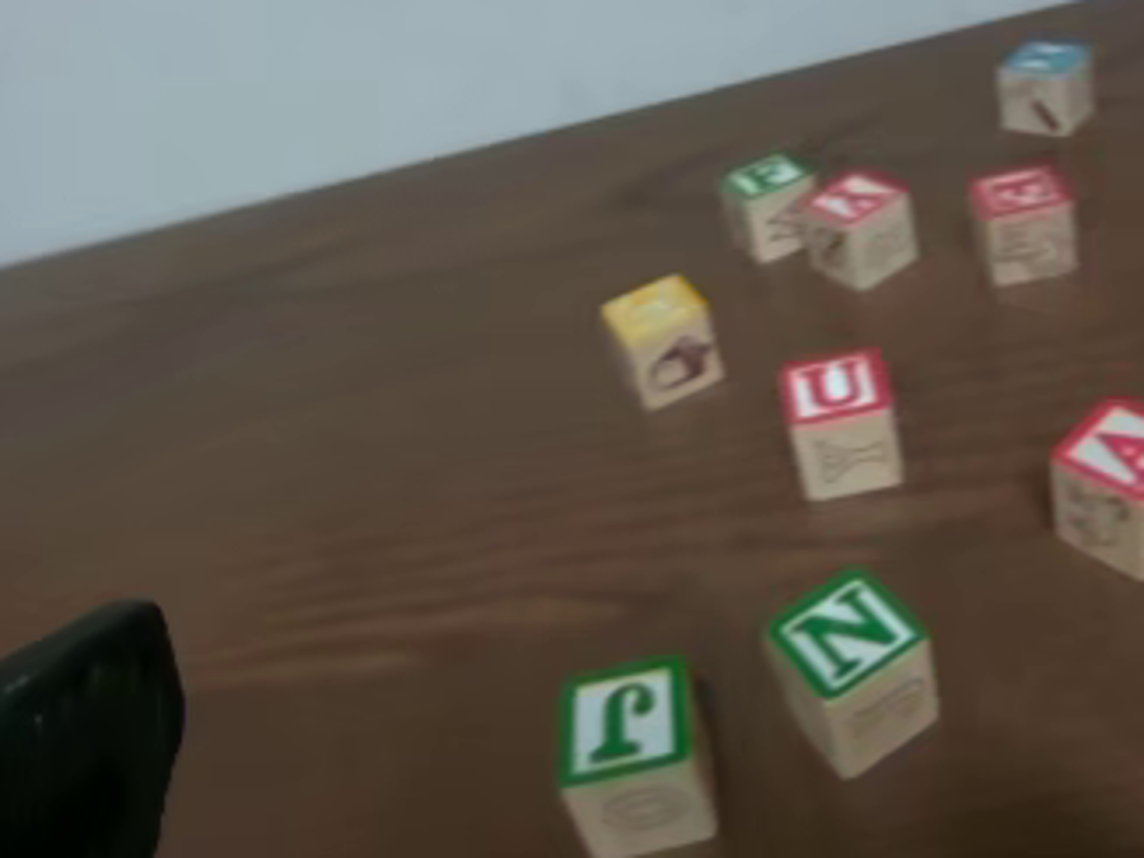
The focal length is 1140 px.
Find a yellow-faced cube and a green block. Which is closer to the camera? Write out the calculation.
Yellow-faced cube: at (655, 316), depth ≈ 39.3 cm
Green block: at (848, 628), depth ≈ 26.5 cm
Comparison: 26.5 < 39.3
Answer: green block
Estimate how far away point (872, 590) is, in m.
0.273
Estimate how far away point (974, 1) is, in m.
0.613
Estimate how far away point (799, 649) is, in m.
0.263
